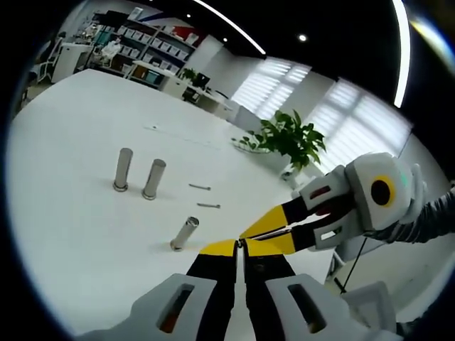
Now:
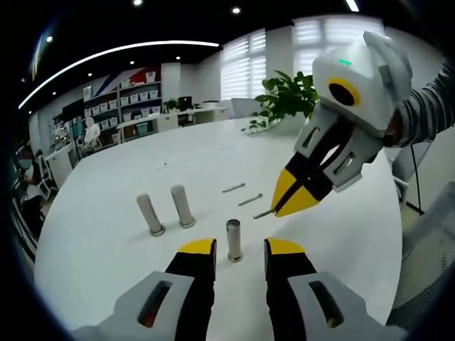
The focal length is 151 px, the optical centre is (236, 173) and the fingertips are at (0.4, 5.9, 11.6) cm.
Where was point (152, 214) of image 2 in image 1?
[125, 171]
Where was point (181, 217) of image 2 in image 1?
[147, 186]
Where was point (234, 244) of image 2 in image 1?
[184, 237]
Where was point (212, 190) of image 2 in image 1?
[182, 177]
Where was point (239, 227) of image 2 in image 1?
[196, 226]
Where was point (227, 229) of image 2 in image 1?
[186, 223]
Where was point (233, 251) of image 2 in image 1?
[178, 241]
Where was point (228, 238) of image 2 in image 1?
[181, 229]
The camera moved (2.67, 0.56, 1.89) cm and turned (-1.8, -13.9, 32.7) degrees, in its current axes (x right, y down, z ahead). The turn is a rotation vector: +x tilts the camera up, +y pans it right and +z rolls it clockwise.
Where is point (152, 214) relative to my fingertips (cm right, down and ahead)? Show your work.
In image 1: (125, 171)
Lens distortion: too large to triangulate
Estimated depth ~ 17.8 cm
Right of the camera ~ -11.6 cm
Down from the camera ~ 5.6 cm
From the fingertips = (right, down, depth) - fingertips = (-11.6, 5.6, 17.8) - (0.4, 5.9, 11.6) = (-12.0, -0.3, 6.2) cm
Between the fingers? no
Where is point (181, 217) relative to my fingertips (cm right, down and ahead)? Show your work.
In image 1: (147, 186)
Lens distortion: too large to triangulate
Estimated depth ~ 20.1 cm
Right of the camera ~ -8.0 cm
Down from the camera ~ 6.2 cm
From the fingertips = (right, down, depth) - fingertips = (-8.0, 6.2, 20.1) - (0.4, 5.9, 11.6) = (-8.4, 0.3, 8.5) cm
Between the fingers? no
